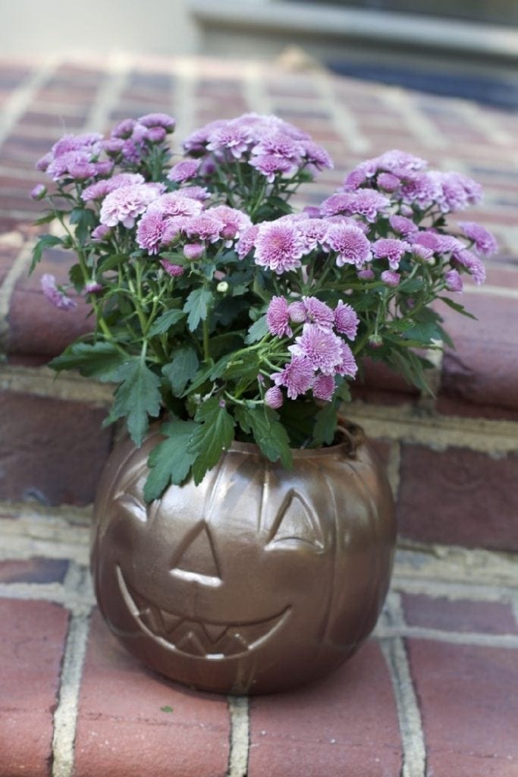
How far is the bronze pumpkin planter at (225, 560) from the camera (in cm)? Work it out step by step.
Edge pixels: (91, 556), (394, 556)
True size ≈ 18.1 cm
Size in pixels = 394 − 91 = 303 px
Focal length ≈ 2140 px
Distance = focal length × true size ÷ size in pixels = 2140 × 18.1 ÷ 303 = 127.8 cm
